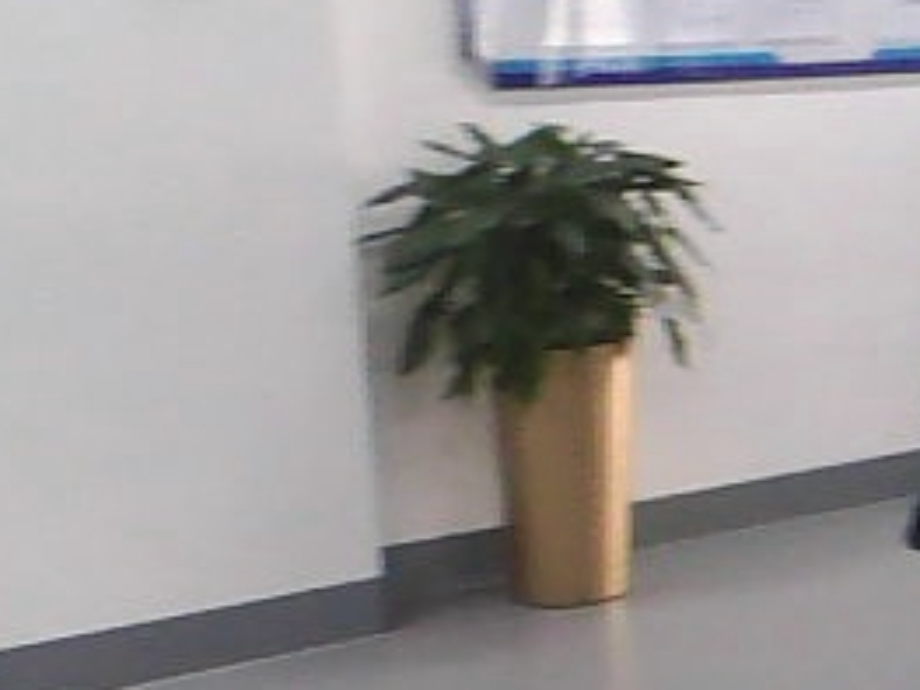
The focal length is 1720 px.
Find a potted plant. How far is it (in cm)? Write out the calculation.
Location: (540, 243)
Edges: (510, 524), (543, 126)
Apparent span = sqrt((543 - 510)**2 + (524 - 126)**2) = 399 px
Physical span ~ 79.8 cm
Depth = focal length * physical span / apparent span = 1720 * 79.8 / 399 = 344.0 cm
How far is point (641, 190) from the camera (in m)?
3.430
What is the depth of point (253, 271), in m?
3.175
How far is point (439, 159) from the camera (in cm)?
350.7
